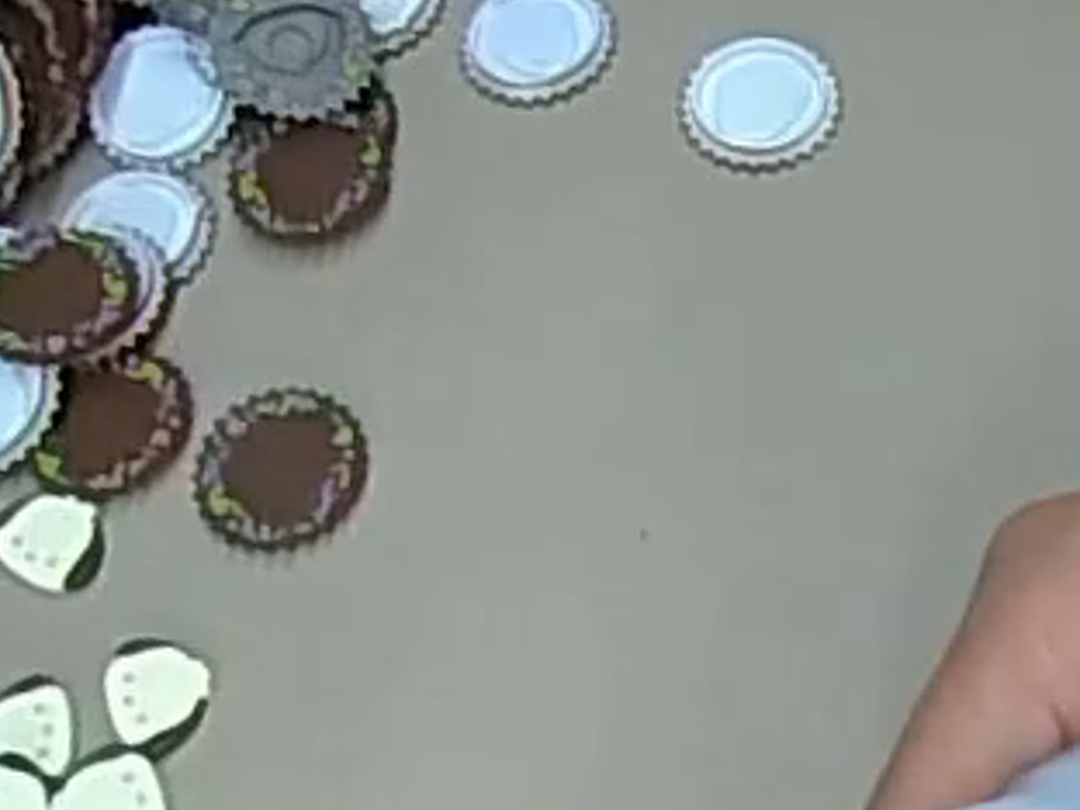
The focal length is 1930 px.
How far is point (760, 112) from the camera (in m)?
0.353
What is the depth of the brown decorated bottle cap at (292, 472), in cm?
32.5
